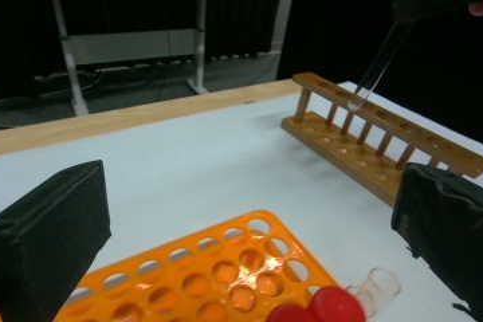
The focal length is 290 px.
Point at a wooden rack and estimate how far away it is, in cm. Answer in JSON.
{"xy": [361, 160], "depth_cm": 38.3}
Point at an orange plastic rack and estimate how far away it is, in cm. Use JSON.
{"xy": [239, 269], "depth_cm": 20.3}
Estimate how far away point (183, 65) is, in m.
2.339
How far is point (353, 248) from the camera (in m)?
0.286
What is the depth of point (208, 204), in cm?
31.6
